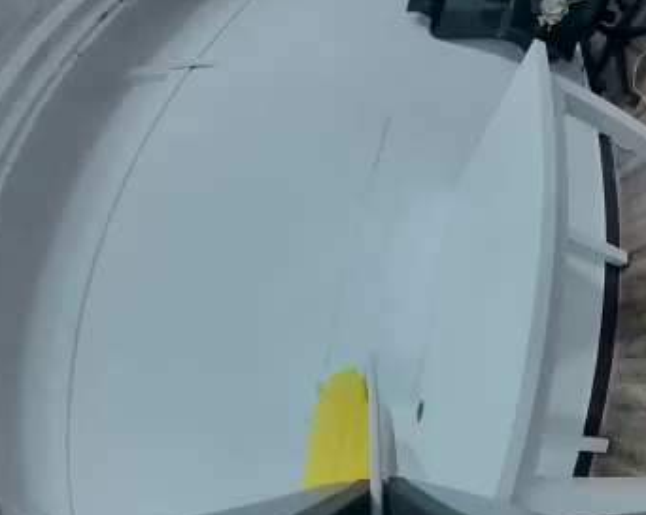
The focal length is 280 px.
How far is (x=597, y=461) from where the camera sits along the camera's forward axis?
559 mm

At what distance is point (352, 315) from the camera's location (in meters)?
0.933

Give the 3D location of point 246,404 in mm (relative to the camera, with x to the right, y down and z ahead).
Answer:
(-277, 480, 879)

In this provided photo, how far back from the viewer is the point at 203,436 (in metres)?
0.861

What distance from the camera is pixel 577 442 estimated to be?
2.045ft

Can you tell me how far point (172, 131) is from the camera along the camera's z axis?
1364 mm

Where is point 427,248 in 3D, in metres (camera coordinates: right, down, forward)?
(0.365, -0.044, 0.980)

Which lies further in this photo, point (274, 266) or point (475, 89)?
point (475, 89)

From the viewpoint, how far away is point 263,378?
35.54 inches

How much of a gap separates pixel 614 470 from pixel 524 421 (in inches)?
36.36

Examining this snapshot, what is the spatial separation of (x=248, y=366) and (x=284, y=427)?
9.39 inches

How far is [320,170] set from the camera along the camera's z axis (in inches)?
45.07

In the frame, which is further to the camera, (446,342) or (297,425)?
(297,425)

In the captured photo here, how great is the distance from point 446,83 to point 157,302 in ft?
5.134

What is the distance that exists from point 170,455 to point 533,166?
52.61 inches

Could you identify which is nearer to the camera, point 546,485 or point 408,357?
point 546,485

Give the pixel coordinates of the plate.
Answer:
[376,414]

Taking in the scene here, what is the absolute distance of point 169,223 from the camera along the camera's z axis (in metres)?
1.171
